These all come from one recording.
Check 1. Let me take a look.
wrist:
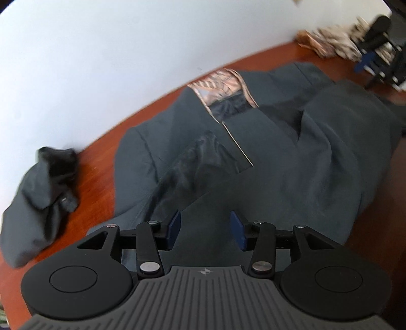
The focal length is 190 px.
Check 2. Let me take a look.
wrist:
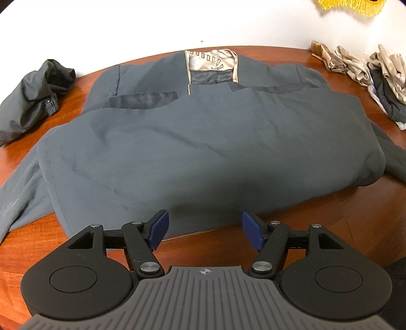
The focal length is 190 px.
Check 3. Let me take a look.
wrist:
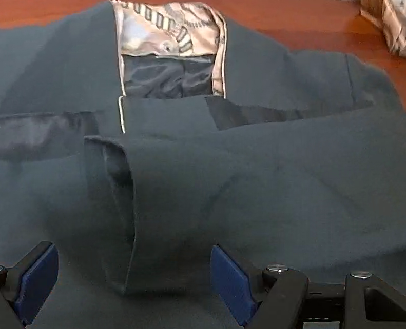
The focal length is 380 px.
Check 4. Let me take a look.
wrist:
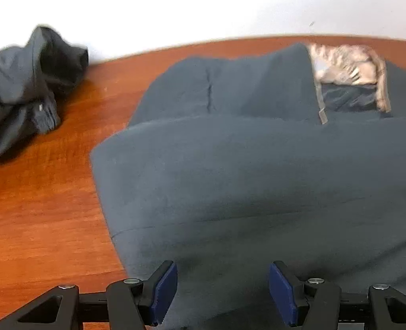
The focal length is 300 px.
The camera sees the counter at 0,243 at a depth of 0.273 m.
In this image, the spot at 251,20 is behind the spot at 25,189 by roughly 0.132 m.
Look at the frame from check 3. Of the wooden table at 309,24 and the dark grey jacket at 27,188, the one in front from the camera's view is the dark grey jacket.
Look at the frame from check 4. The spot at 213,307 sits 0.173 m from the camera.
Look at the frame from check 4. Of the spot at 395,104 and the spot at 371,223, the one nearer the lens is the spot at 371,223.
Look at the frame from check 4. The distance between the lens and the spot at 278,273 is 0.115 m.
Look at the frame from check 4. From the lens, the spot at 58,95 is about 0.403 m away.
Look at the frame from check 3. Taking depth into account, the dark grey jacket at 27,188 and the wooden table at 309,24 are 0.463 m apart.
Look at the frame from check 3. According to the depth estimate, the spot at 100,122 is 0.302 m from the camera.
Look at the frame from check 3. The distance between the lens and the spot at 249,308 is 0.095 m.
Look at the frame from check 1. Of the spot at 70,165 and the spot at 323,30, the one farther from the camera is the spot at 323,30.
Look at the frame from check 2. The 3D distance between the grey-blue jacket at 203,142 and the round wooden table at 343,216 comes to 0.245 m.
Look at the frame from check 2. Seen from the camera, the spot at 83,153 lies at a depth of 0.241 m.
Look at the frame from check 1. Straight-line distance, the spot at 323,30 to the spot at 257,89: 0.506 m.
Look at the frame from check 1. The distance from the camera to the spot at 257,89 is 0.360 m.
